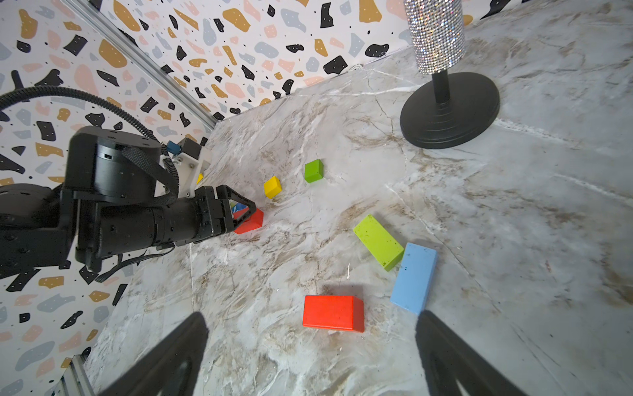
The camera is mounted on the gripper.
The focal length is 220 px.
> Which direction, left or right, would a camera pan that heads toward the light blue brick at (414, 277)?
right
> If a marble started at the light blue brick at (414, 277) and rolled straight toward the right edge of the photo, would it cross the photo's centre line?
no
